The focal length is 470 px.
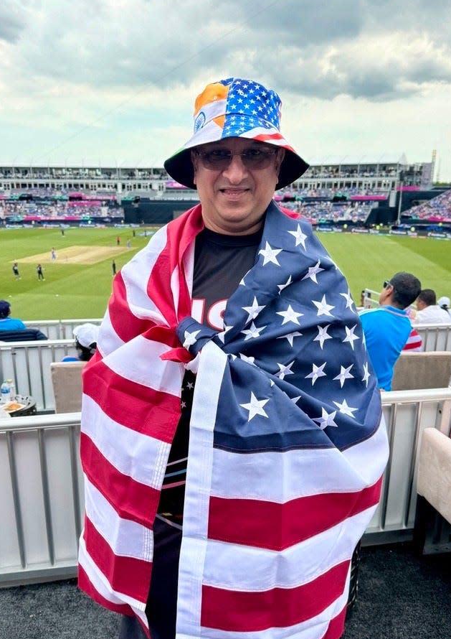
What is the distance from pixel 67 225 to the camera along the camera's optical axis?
6304cm

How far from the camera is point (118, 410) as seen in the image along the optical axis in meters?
1.38

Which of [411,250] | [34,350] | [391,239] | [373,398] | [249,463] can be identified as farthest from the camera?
[391,239]

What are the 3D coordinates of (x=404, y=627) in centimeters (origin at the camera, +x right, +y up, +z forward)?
(82, -142, 213)

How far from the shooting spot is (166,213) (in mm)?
64792

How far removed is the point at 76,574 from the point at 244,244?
204 centimetres

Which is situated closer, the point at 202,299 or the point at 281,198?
the point at 202,299

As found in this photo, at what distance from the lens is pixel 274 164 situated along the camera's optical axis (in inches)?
60.9

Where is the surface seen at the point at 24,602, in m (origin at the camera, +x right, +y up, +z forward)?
(-1.01, -1.41, 2.30)

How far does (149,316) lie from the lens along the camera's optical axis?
1.39 meters

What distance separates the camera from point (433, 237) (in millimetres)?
45944

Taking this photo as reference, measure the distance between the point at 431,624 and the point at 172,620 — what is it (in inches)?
54.5

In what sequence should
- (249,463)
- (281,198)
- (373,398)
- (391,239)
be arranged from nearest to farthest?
(249,463)
(373,398)
(391,239)
(281,198)

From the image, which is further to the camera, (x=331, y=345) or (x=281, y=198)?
(x=281, y=198)

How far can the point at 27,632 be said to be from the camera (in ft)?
6.92

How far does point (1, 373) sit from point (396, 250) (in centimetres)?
3275

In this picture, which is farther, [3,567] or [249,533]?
[3,567]

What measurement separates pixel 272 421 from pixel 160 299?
0.50m

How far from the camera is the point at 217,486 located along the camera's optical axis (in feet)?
3.98

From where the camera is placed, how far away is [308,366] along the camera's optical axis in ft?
4.30

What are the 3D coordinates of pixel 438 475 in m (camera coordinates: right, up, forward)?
(1.07, -0.78, 2.34)

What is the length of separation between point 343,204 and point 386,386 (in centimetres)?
7106

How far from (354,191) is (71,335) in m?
74.7
